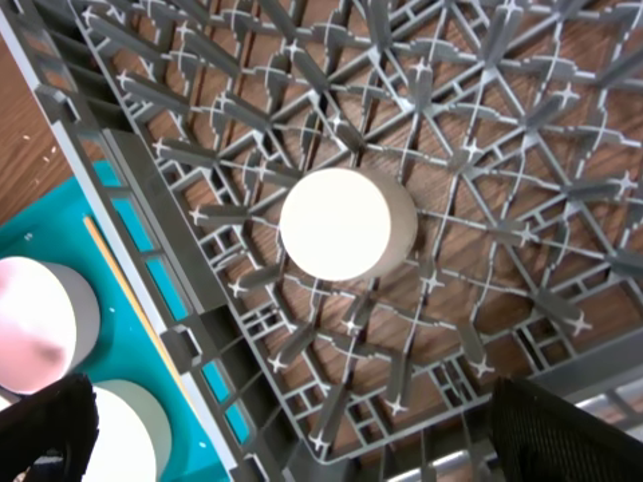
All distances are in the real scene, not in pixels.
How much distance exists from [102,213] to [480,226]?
0.257 meters

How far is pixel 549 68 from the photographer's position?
0.282 meters

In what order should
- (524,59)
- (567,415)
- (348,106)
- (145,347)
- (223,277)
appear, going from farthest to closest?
1. (145,347)
2. (223,277)
3. (348,106)
4. (524,59)
5. (567,415)

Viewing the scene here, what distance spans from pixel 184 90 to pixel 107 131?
0.254 feet

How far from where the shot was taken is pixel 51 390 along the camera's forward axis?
0.079 meters

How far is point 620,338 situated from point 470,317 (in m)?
0.092

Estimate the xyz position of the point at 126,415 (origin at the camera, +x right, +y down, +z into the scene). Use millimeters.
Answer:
(-157, 140, 338)

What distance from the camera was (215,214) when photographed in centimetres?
28.7

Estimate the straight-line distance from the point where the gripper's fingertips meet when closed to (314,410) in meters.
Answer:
0.268

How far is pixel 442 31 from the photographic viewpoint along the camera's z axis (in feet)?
1.021

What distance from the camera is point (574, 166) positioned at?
0.300 m

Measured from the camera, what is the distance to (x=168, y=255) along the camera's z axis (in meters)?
0.314

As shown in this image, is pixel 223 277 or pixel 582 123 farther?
pixel 223 277

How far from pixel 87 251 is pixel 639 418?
424 millimetres

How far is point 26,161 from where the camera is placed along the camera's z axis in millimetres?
413

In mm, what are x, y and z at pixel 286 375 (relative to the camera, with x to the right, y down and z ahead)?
(-30, 110, 356)

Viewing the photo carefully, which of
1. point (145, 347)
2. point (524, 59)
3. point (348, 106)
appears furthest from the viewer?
point (145, 347)

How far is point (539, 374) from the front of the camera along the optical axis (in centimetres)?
30.8

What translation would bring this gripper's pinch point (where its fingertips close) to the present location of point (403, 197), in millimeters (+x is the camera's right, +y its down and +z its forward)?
(57, -61, 177)

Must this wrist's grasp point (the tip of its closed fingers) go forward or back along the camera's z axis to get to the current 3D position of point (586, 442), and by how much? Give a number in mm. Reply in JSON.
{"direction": "back", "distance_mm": 26}

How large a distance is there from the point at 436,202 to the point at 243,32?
20.1 centimetres

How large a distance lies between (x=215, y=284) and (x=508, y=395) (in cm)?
28.6

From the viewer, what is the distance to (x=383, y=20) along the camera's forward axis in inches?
10.78

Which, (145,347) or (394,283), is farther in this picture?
(145,347)

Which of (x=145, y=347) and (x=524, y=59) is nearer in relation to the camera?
(x=524, y=59)

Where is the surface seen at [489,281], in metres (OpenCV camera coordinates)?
(0.117, 0.029, 0.311)

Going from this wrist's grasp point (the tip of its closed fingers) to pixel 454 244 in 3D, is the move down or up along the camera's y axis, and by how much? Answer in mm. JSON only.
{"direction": "up", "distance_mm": 32}
